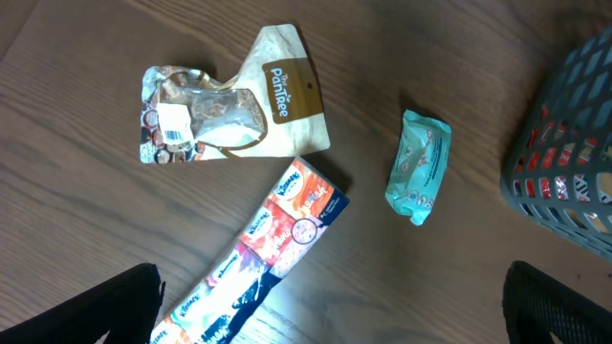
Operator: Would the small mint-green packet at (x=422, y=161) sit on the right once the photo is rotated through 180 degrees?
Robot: no
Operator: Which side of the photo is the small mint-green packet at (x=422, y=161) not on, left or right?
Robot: left
